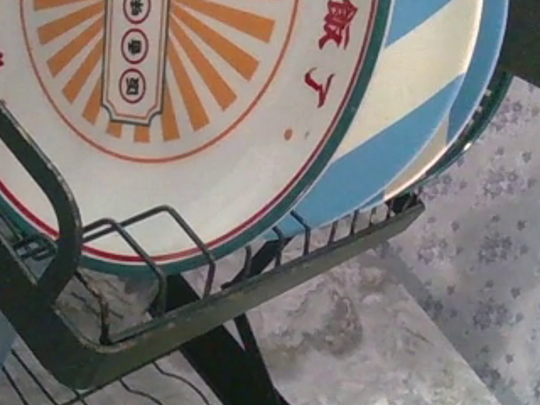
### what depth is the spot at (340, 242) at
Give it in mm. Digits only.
286

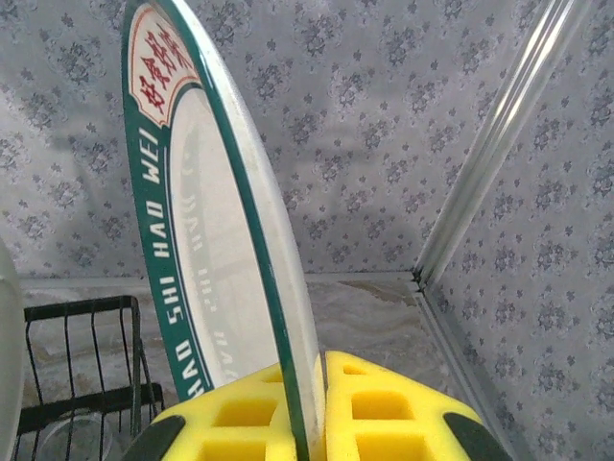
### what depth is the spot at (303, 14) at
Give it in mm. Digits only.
459

